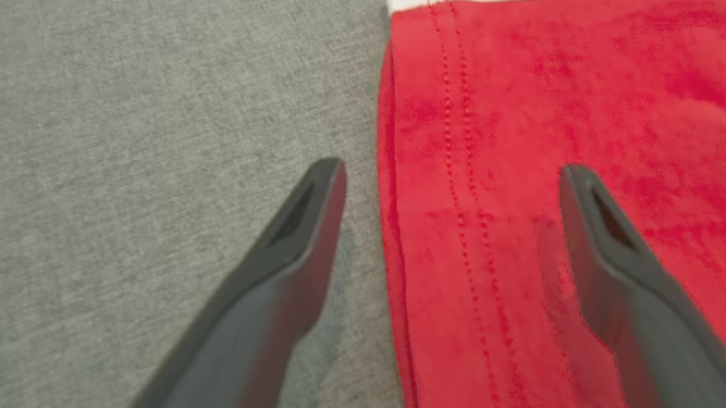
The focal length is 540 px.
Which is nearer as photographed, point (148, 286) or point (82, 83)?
point (148, 286)

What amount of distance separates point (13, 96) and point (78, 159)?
0.105 feet

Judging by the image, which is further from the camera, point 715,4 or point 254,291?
point 715,4

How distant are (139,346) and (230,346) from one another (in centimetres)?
5.3

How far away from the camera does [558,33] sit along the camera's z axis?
0.133m

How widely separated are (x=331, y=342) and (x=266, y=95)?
6.9 cm

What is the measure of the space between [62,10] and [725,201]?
0.627ft

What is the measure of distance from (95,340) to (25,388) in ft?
0.046

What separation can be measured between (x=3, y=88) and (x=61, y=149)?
0.031 metres

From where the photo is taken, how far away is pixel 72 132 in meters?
0.143

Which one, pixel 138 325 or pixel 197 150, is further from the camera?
pixel 197 150

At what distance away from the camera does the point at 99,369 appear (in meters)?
0.114

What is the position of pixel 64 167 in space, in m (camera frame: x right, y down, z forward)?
(-0.071, -0.009, 0.137)

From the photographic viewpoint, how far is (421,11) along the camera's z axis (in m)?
0.142

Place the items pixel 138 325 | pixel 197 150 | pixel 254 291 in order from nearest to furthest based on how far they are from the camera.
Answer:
1. pixel 254 291
2. pixel 138 325
3. pixel 197 150

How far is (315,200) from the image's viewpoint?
0.303ft

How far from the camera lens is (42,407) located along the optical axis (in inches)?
4.38

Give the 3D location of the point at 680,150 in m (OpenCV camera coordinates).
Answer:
(0.075, -0.012, 0.117)

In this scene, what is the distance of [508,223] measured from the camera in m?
0.115

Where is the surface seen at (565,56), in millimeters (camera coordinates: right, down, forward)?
(52, -38, 131)

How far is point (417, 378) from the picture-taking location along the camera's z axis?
104 mm

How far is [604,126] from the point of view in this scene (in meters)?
0.123

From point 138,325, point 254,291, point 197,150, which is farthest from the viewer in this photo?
point 197,150
